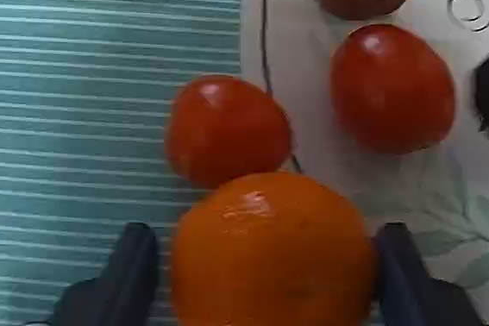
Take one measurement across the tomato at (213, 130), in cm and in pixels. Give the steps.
Physical size ≈ 3.0 cm
Edges: (164, 145), (284, 110)
Size in the image = √((284 − 164)² + (145 − 110)²) = 125 px
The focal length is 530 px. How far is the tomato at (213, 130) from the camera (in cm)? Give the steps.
Depth = focal length × physical size / size in the image = 530 × 3.0 / 125 = 12.7 cm
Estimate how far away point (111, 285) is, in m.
0.092
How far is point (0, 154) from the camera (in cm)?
12.9
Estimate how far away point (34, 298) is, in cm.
11.8
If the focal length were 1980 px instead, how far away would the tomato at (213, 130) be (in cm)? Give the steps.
Depth = focal length × physical size / size in the image = 1980 × 3.0 / 125 = 47.5 cm
